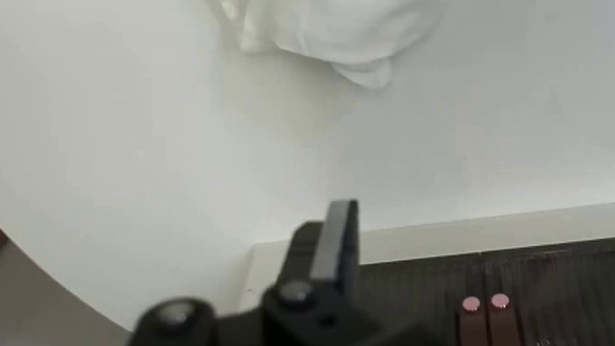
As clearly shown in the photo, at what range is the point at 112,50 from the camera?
1.989 feet

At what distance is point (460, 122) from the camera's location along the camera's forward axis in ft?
1.93

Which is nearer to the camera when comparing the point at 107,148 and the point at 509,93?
the point at 509,93

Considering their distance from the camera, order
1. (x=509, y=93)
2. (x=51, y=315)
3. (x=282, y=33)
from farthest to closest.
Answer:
(x=51, y=315) → (x=509, y=93) → (x=282, y=33)

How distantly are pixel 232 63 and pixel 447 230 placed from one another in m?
0.26

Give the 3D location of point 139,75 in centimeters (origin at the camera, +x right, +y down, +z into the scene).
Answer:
(-14.6, -8.7, 61.7)

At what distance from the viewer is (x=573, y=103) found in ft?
1.83

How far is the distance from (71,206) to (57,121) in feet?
0.34

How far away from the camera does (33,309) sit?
118.7cm

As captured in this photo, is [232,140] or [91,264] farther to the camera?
[91,264]

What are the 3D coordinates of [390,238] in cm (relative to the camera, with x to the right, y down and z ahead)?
(8.2, 6.5, 65.1)

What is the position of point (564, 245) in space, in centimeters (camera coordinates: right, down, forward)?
(23.3, 6.6, 57.8)

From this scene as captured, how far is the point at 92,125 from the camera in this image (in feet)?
2.16

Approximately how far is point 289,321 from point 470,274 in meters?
0.50

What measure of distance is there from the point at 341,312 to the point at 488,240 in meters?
0.53

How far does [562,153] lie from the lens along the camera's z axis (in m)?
0.59

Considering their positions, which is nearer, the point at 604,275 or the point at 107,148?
the point at 604,275

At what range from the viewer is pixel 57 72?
0.63 m

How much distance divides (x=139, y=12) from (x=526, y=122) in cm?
34.6

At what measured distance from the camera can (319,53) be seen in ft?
1.59

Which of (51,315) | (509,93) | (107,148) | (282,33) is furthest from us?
(51,315)

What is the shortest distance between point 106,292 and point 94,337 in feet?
1.11

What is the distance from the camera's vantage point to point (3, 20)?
1.996 ft
